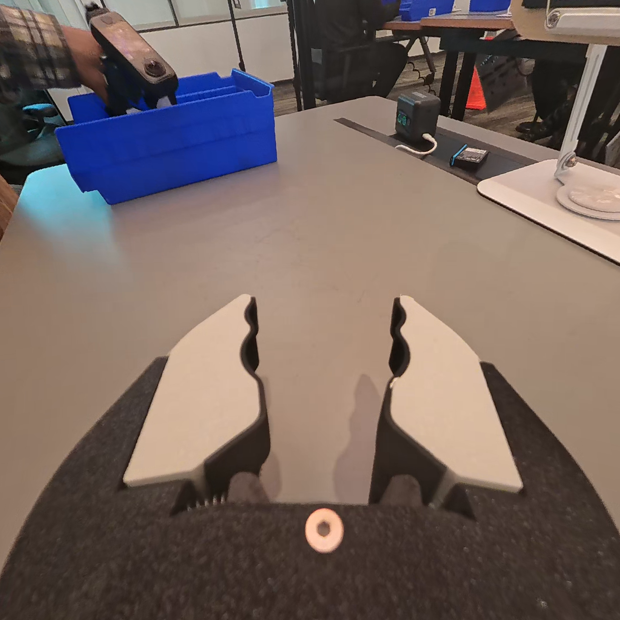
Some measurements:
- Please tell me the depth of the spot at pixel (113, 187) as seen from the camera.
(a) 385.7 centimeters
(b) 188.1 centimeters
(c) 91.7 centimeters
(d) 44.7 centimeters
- d
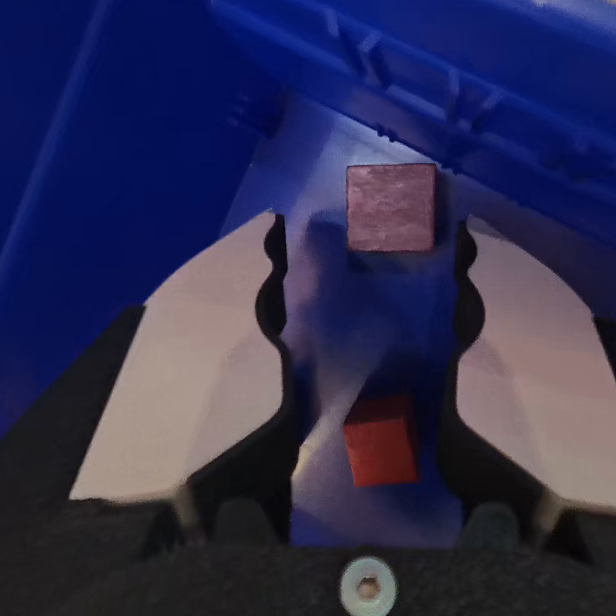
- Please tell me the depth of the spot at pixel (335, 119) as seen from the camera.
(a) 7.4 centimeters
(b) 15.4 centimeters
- b
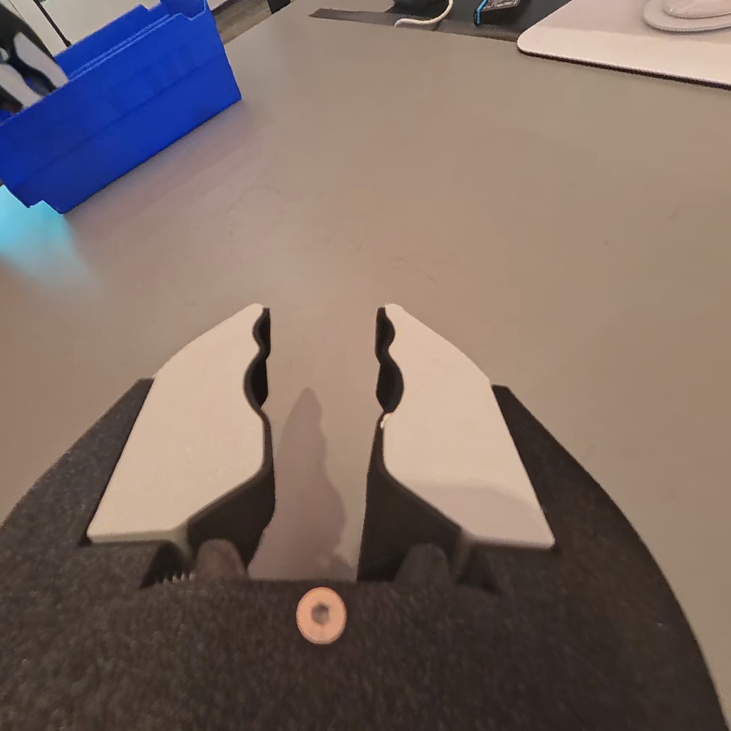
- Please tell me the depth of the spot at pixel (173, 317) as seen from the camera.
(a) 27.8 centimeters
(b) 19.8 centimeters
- a
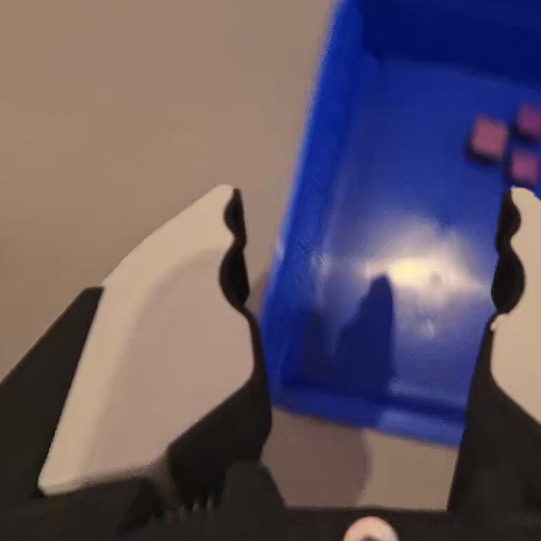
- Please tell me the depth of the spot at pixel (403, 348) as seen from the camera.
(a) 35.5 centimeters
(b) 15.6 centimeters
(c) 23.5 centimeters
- a
